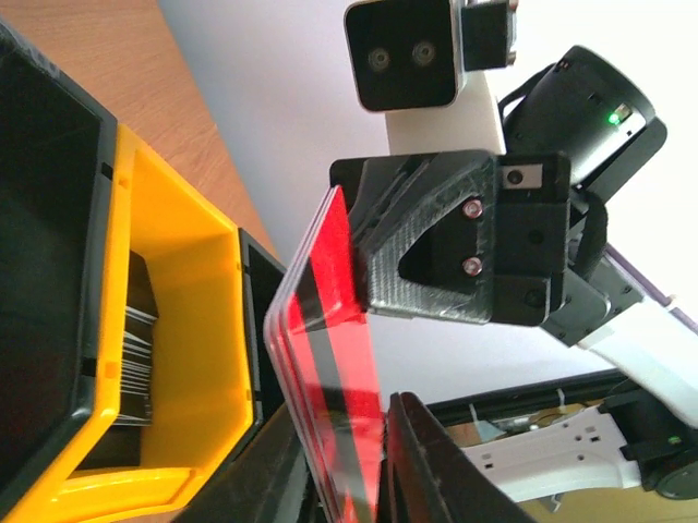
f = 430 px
measured depth of point (509, 70): 525 mm
point (537, 423) depth (from camera): 810 mm
farther object (point (52, 319) | point (269, 128)): point (269, 128)
camera-to-point (429, 266) distance: 162 mm
distance from camera to point (426, 202): 127 mm
range to point (666, 22): 496 mm
estimated 3D distance, point (537, 423) to point (509, 70): 637 mm
dist point (426, 202) to point (429, 266): 41 mm
